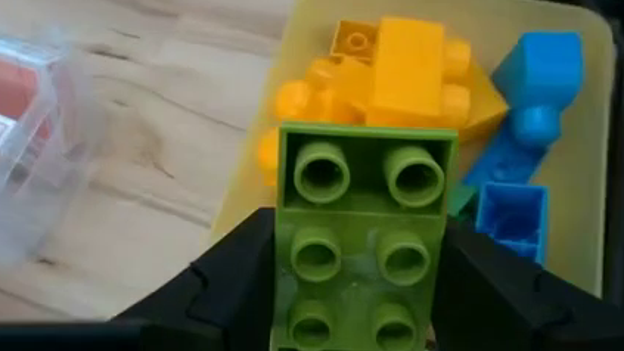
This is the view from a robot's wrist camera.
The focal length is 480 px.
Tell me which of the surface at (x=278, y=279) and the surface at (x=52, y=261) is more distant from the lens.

The surface at (x=52, y=261).

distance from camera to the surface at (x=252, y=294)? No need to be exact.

Around 0.07 metres.

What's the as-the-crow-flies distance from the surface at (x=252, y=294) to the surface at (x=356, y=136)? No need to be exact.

Around 0.03 metres.

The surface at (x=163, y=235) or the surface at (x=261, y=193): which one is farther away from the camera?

The surface at (x=163, y=235).

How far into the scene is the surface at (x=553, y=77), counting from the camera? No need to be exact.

Around 0.27 metres.

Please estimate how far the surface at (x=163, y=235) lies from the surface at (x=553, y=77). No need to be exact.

Around 0.25 metres.

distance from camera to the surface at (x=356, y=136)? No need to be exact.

Around 0.09 metres.

